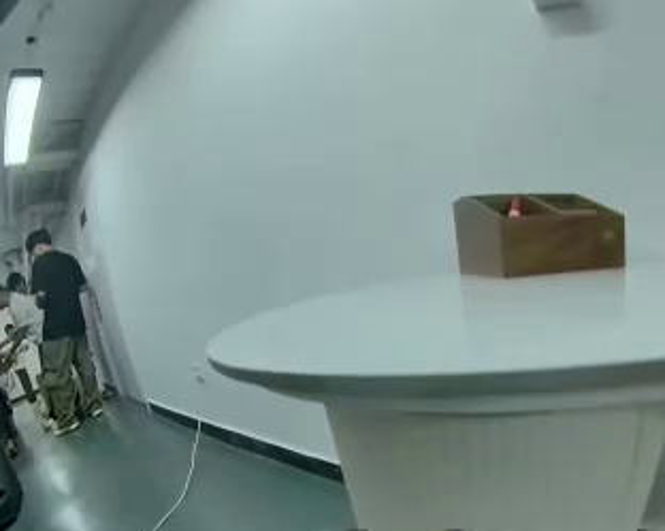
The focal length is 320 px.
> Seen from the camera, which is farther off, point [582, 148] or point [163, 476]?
Point [163, 476].
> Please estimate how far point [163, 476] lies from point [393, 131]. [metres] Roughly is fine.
Best guess: 1.71 m.
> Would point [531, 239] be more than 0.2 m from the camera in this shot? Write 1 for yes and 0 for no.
1
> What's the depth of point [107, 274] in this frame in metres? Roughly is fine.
I'd say 2.48 m.
